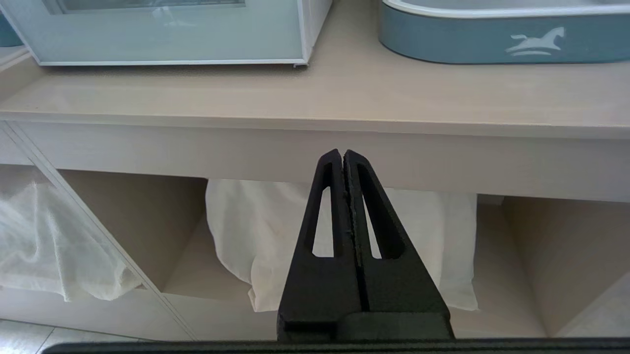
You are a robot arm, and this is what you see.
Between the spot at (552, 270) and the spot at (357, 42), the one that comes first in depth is the spot at (357, 42).
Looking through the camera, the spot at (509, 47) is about 0.354 m away.
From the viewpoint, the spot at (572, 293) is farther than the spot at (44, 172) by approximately 0.075 m.
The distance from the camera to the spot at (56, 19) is 0.382 m.
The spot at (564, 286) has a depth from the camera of 0.564 m.
